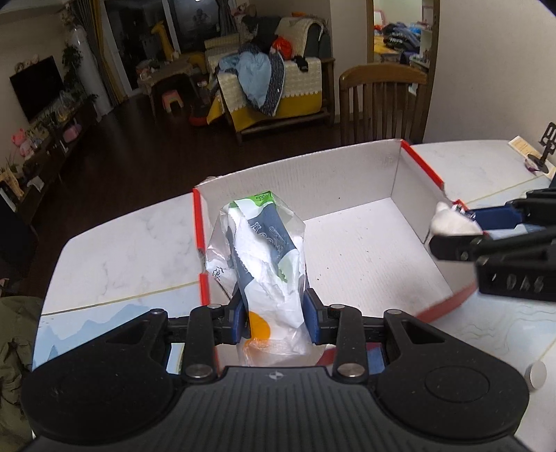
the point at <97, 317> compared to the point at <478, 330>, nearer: the point at <478, 330>
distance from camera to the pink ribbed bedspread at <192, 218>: no pink ribbed bedspread in view
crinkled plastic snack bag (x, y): <264, 257>
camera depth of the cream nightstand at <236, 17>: not in frame
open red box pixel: <351, 181>
